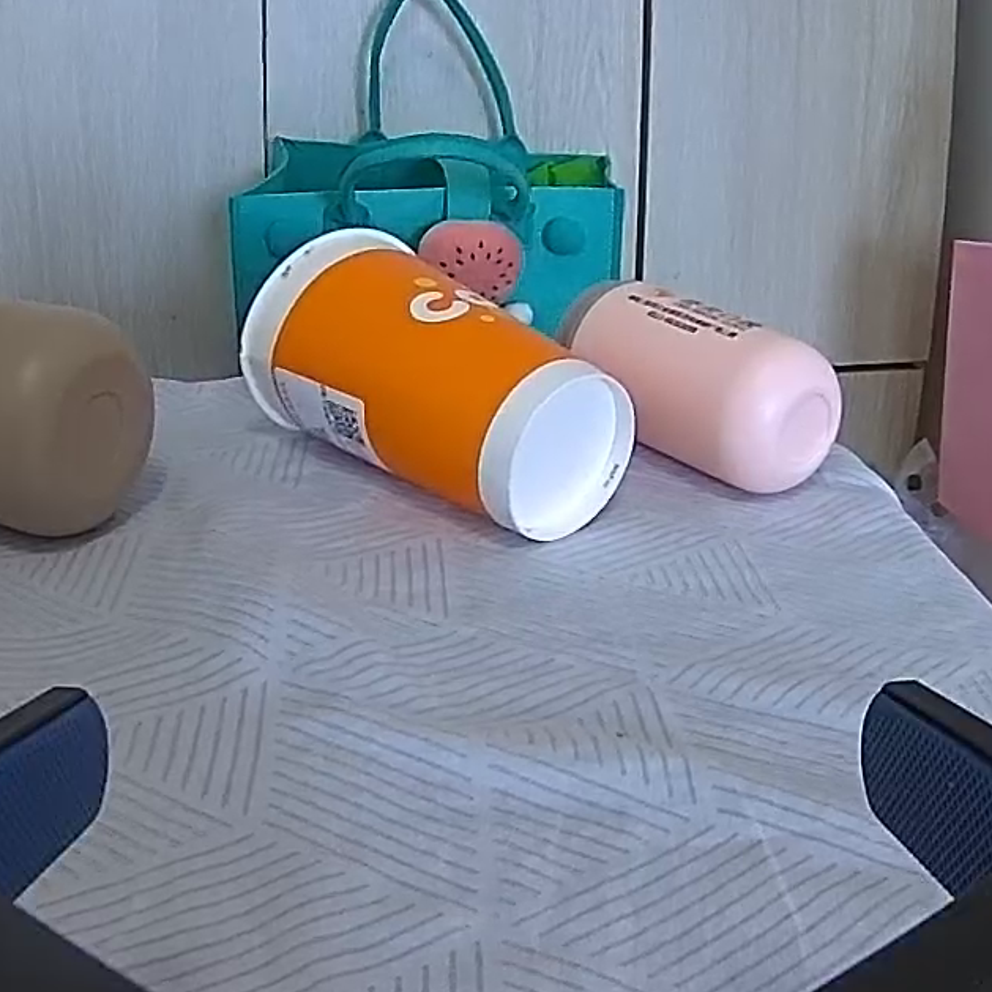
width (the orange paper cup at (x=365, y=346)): 6.9cm
